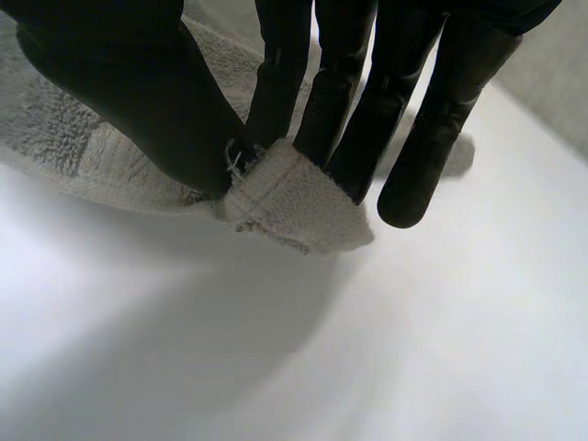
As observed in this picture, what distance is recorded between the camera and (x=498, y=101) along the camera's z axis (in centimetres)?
57.4

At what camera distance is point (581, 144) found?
22.40 inches

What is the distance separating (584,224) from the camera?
1.467ft

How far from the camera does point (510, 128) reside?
0.537 m

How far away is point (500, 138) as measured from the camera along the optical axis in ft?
1.661

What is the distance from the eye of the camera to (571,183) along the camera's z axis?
1.686 ft

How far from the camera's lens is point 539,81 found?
1.873ft

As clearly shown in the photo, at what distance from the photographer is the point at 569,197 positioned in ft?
1.587

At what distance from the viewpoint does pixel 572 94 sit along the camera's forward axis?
1.805 ft
